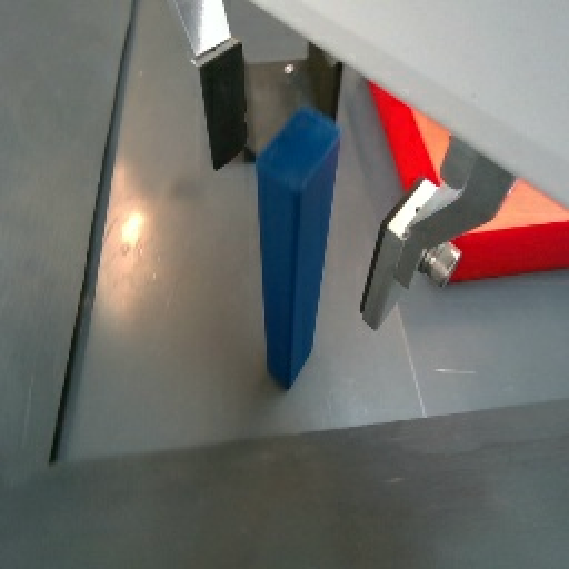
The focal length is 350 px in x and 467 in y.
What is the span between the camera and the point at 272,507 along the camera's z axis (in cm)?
16.9

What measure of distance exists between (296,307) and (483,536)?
0.360ft

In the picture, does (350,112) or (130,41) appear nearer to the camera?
(350,112)

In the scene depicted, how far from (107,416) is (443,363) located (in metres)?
0.245

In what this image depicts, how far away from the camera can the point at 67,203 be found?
291 mm

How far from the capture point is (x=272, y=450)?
0.216 metres

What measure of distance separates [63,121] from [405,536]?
0.361m

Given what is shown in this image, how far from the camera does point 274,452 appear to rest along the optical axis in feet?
0.703

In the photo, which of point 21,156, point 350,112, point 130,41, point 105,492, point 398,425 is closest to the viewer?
point 105,492

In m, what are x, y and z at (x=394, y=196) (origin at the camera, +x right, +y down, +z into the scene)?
(0.110, -0.062, 0.326)

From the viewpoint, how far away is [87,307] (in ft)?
0.913

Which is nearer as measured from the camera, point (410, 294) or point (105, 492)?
point (105, 492)

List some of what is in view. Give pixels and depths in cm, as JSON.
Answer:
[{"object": "bar", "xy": [296, 245], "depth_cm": 14.5}]

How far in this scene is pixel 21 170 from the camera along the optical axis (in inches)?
10.67

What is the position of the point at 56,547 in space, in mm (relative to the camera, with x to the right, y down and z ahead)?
(-101, 90, 156)

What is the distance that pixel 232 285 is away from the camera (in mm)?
287

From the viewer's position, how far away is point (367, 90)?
0.394 m
